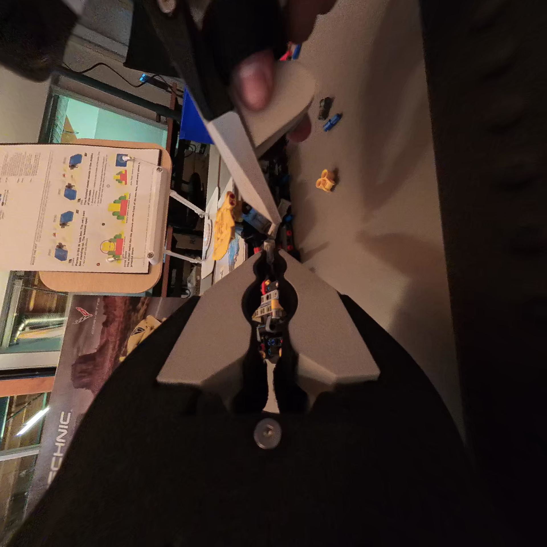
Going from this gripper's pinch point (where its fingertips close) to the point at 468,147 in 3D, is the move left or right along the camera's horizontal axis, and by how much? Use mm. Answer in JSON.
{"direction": "right", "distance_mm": 74}

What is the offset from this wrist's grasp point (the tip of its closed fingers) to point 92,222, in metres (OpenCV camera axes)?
(-0.383, -0.094, 0.332)

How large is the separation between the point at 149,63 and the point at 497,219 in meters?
1.54

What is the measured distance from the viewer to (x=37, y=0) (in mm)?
109

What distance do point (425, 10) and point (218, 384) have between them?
0.19 m

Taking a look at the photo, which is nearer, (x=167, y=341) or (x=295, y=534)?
(x=295, y=534)

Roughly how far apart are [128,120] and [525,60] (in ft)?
16.65

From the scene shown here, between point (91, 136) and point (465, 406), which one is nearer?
point (465, 406)

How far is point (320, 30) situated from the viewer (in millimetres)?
223

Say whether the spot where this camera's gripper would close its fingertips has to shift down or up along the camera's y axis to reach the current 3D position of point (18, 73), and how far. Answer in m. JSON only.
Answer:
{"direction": "up", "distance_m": 0.092}

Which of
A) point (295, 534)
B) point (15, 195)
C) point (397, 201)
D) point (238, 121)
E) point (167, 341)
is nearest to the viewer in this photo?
point (295, 534)

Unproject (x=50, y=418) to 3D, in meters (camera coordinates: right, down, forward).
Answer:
(-0.373, 0.243, 0.383)

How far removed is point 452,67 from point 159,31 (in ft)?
0.39

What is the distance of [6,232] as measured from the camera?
1.560 ft

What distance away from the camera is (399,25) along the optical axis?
14.2cm

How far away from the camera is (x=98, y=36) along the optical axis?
3668mm

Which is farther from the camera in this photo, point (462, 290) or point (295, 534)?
point (462, 290)

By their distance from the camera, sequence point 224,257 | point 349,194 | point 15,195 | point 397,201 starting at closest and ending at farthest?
point 397,201, point 349,194, point 224,257, point 15,195

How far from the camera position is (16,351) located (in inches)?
114.34

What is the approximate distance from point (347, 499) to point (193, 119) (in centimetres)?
63.9

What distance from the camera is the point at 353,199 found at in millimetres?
163

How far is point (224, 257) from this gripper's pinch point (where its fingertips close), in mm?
317

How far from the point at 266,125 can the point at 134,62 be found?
1.45 meters

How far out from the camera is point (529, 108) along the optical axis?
0.238ft

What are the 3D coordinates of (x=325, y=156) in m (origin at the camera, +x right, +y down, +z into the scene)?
(0.045, -0.100, 0.198)

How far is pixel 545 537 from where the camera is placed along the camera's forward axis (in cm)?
6.2

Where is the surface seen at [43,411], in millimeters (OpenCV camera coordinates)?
(-3479, 2089, 3467)
